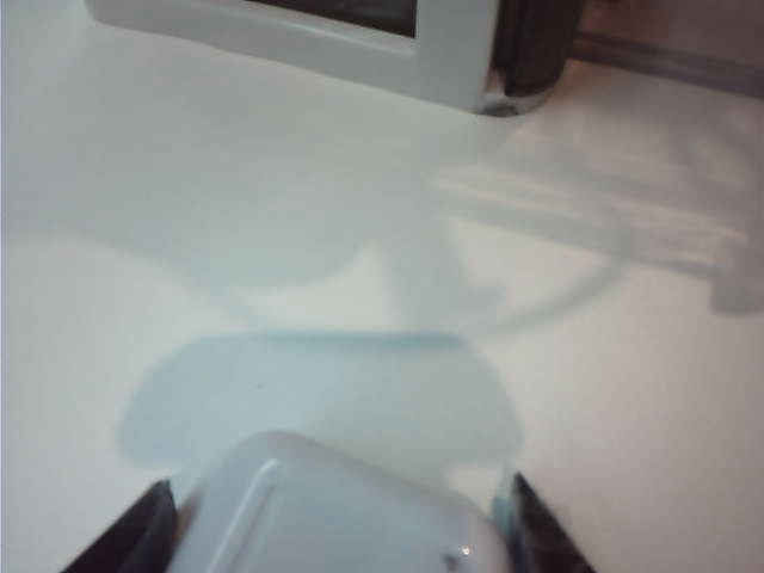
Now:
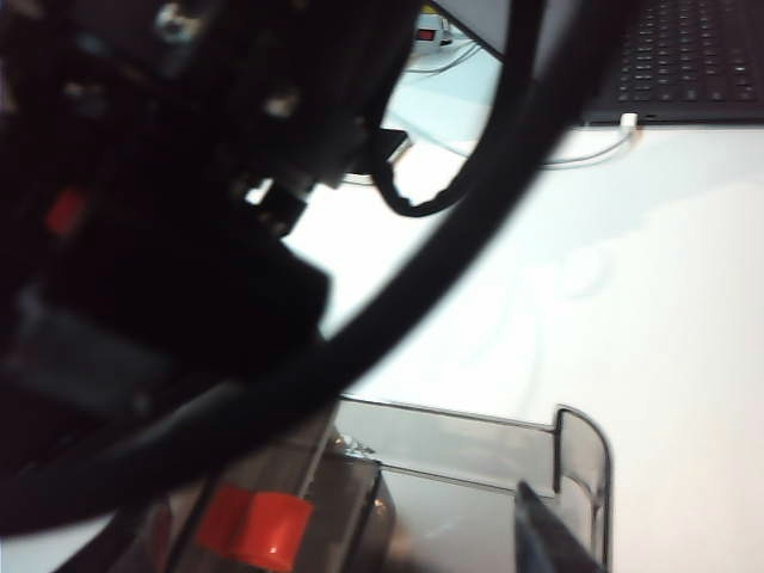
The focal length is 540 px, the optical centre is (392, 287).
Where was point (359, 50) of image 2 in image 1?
moved
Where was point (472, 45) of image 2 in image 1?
out of view
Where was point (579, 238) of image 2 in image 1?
out of view
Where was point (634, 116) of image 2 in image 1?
out of view
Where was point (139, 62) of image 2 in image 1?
moved
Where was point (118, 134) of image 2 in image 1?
moved
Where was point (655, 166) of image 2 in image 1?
out of view
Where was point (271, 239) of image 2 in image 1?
moved
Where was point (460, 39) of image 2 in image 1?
out of view
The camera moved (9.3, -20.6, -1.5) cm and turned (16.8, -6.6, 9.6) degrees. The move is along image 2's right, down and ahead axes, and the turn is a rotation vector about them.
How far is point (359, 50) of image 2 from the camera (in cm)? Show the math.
In image 1: it moved, so can't triangulate
Estimated depth ~ 10.1 cm
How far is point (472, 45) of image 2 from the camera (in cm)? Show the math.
In image 1: out of view, so can't triangulate
Estimated depth ~ 60.5 cm
